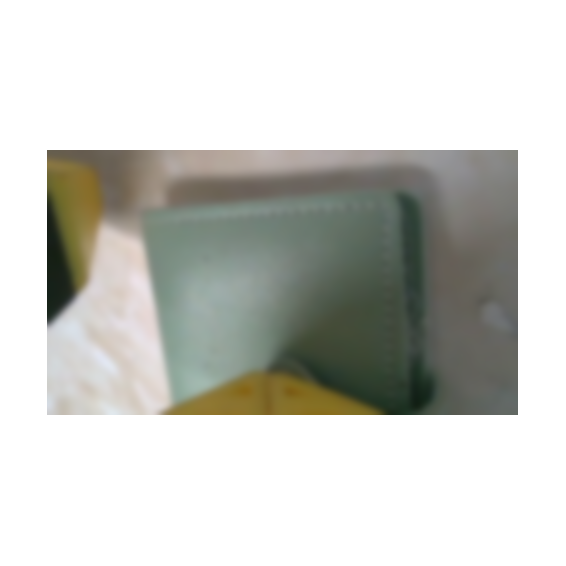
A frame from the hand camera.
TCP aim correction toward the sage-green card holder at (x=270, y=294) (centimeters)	0.1 to the left, then 2.4 up
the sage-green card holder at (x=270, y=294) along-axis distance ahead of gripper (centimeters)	0.8
